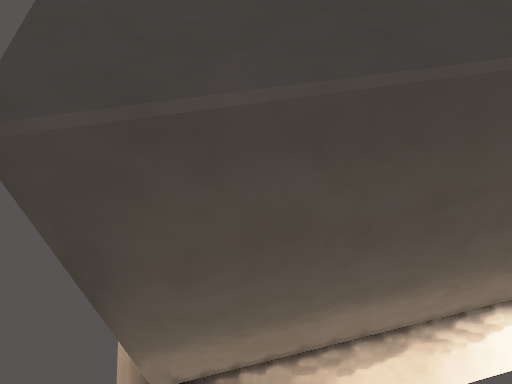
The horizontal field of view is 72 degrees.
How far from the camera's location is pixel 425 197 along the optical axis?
1812mm

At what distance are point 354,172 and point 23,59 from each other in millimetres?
1374

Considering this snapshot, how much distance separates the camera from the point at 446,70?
4.154 feet

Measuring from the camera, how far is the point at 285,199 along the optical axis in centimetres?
156.5

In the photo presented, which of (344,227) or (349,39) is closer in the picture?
(349,39)

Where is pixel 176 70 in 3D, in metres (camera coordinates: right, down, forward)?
(-0.279, -0.426, 1.233)

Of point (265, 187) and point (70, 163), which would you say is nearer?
point (70, 163)

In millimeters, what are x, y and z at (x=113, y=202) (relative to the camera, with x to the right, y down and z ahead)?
(-544, 40, 1342)

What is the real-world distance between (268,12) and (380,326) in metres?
2.68

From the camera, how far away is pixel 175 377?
2792mm

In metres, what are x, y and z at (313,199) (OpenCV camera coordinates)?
(0.264, 0.034, 1.611)

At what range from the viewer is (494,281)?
9.625ft

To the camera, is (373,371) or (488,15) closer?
(488,15)

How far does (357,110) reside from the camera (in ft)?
4.27

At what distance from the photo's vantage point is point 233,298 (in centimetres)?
209.7

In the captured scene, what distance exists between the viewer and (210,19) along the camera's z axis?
1.56m

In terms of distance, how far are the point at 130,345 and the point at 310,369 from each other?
156.2cm

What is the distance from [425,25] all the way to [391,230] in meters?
1.04

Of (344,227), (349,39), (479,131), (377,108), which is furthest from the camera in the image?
(344,227)

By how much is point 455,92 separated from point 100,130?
1296mm

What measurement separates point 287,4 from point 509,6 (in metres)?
1.05

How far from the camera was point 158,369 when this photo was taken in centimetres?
259.7

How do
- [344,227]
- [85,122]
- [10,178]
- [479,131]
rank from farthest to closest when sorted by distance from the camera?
1. [344,227]
2. [479,131]
3. [10,178]
4. [85,122]
